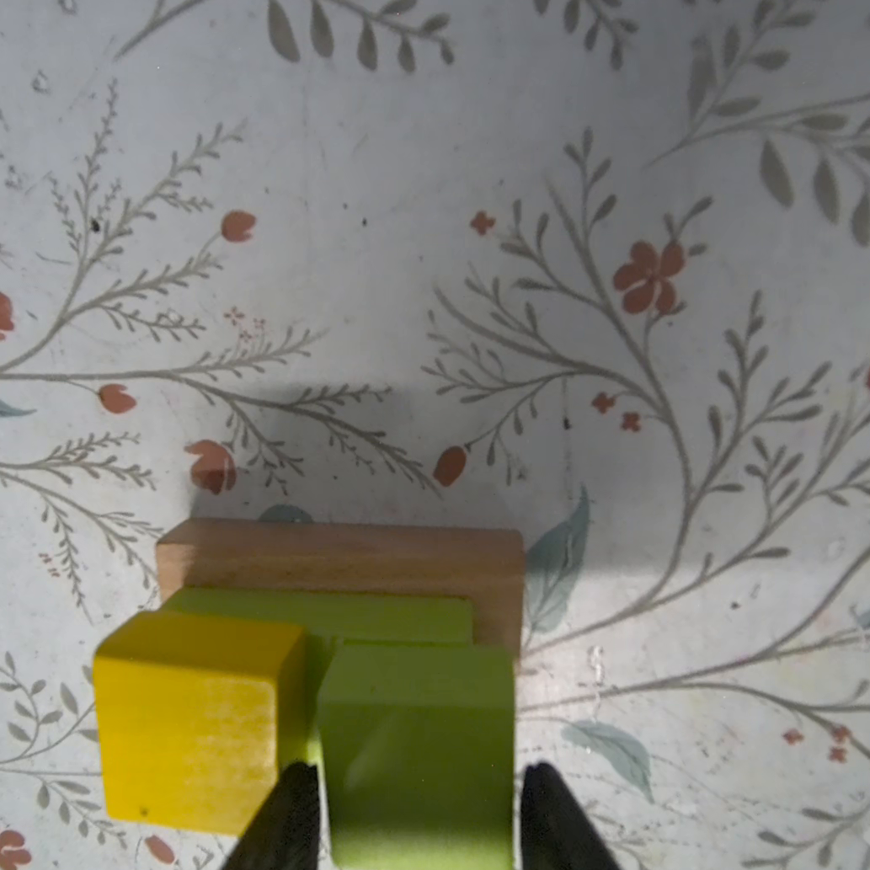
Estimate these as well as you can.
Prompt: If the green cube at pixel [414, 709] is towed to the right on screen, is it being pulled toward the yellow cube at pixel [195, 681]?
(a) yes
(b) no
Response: b

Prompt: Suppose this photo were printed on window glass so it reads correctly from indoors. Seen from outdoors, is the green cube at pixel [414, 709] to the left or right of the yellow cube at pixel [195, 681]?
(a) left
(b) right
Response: a

